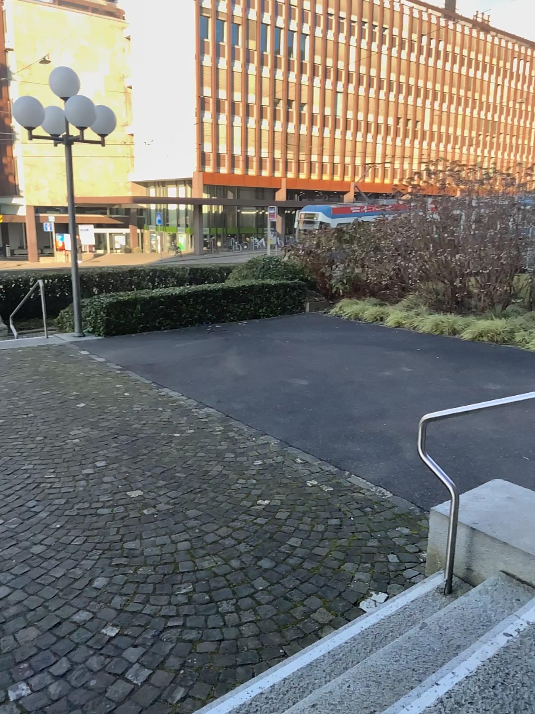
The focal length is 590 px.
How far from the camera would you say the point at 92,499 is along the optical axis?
4.16 m

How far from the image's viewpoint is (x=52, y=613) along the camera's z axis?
9.80 feet

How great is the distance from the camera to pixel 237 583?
3.27 meters

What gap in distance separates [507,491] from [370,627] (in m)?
1.19

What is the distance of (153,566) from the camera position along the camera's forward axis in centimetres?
341

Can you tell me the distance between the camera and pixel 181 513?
158 inches

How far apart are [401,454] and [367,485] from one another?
618mm

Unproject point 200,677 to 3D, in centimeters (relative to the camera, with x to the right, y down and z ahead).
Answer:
(-29, 143, 258)

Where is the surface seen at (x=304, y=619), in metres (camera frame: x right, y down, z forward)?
(0.19, 1.35, 2.97)

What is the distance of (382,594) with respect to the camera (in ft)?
10.2

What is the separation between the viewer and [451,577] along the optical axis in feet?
10.0

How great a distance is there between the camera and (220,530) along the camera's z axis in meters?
3.82

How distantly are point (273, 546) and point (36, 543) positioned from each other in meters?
1.43

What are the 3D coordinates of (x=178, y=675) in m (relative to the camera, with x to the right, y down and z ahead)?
(-0.39, 1.43, 2.60)

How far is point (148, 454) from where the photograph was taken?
4.93m

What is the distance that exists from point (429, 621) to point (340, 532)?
120 cm
